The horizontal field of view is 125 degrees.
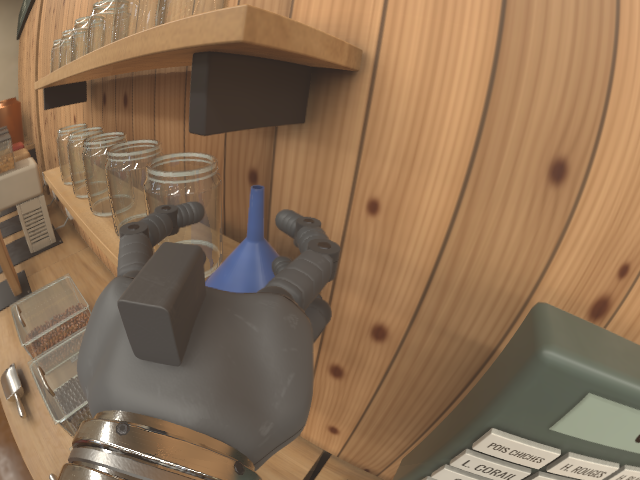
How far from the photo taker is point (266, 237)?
1.319 ft

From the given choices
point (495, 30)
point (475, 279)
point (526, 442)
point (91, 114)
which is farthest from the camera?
point (91, 114)

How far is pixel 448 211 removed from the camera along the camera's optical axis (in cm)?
24.5

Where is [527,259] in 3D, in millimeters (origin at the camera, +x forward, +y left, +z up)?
(219, -187, -18)

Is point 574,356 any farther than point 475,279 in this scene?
No

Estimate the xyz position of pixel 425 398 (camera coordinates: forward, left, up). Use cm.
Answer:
(34.0, -14.2, -21.4)

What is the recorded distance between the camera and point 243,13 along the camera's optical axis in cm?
11.2

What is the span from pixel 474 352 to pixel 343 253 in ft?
0.615

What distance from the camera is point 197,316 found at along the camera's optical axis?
82mm

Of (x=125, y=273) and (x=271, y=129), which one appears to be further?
(x=271, y=129)

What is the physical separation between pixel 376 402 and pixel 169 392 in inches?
16.10

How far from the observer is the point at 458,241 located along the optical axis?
250mm

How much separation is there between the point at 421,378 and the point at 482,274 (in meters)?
0.168

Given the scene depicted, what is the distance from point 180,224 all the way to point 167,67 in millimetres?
333

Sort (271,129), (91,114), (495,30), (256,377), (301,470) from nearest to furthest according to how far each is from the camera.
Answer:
(256,377), (495,30), (271,129), (301,470), (91,114)

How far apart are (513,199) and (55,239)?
1.613 meters

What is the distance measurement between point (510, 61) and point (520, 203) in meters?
0.118

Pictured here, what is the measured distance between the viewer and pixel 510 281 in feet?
0.769

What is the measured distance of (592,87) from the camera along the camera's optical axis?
5.39 inches

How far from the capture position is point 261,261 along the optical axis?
27.5cm

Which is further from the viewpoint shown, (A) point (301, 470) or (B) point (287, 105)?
(A) point (301, 470)

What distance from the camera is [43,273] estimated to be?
0.825 metres

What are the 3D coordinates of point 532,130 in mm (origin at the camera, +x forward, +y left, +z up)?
(181, -169, 87)
